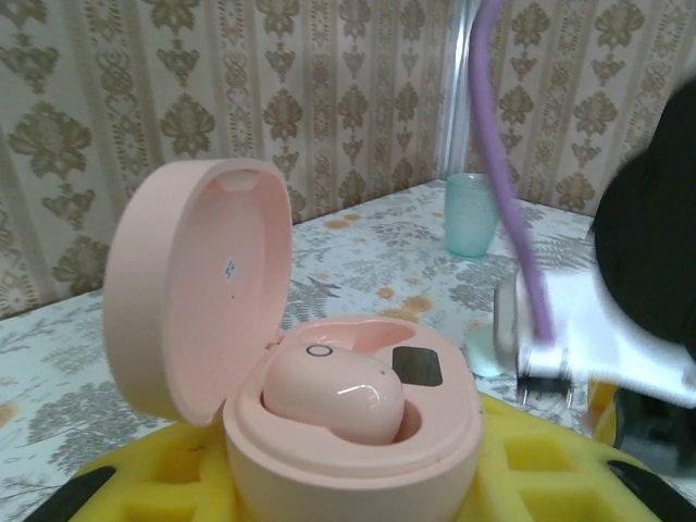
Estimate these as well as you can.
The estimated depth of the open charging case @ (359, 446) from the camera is 2 inches.
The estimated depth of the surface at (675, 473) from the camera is 7 inches.
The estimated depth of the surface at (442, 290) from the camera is 19 inches.
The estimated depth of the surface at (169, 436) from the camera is 3 inches.
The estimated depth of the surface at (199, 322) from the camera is 3 inches.
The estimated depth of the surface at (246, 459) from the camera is 2 inches.
